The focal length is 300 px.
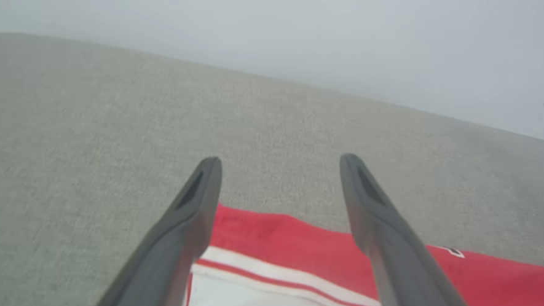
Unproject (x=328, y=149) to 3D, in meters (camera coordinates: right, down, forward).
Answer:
(0.063, -0.005, 0.331)

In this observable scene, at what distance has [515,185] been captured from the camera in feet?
1.189

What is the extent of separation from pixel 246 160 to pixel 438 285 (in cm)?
24.0

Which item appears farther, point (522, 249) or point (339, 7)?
point (339, 7)

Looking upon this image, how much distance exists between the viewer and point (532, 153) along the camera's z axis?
1.489 feet

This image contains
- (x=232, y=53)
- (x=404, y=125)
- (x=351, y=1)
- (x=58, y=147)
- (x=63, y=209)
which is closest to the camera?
(x=63, y=209)

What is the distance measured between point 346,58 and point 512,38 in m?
0.362

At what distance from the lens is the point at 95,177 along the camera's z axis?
244 mm

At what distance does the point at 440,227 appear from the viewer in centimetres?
27.8

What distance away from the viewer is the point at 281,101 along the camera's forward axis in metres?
0.397

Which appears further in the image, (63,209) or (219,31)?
(219,31)

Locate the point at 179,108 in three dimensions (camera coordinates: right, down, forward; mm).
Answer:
(-100, -49, 335)

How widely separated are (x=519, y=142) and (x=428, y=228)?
0.354 metres

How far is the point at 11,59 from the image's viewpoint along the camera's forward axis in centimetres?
34.9

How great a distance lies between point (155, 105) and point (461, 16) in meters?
0.595

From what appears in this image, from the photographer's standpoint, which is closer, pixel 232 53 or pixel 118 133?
pixel 118 133

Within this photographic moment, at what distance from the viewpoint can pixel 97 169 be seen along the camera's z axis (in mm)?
251

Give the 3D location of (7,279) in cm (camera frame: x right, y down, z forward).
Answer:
(-15.3, 7.3, 18.1)

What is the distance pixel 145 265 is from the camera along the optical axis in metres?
0.067

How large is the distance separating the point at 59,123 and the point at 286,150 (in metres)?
0.210

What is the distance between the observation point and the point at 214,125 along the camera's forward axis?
322mm

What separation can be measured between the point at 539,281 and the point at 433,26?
1.666 feet

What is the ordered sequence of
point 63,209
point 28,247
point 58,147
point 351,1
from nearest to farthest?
point 28,247 → point 63,209 → point 58,147 → point 351,1
